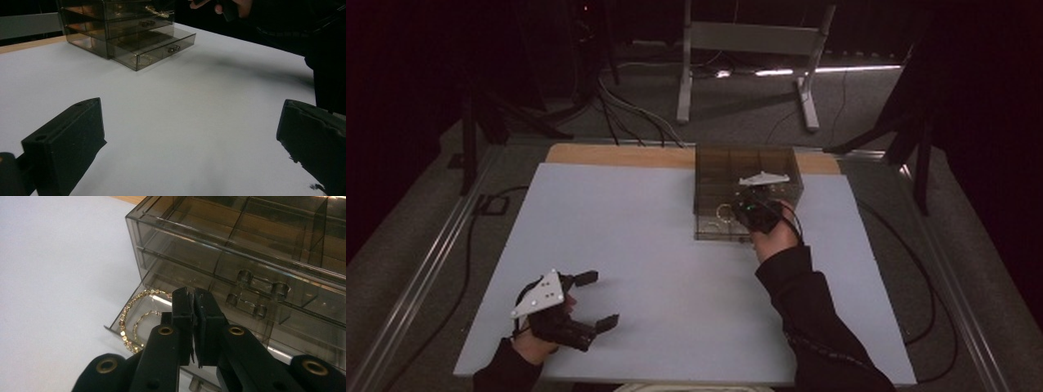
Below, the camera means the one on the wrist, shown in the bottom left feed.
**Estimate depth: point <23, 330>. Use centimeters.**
20.5 centimeters.

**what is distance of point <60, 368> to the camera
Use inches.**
7.2 inches.

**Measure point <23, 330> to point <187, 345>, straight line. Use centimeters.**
21.9 centimeters.

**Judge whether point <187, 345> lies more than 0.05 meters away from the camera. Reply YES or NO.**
YES.

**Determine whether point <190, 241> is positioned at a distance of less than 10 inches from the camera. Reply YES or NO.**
YES.

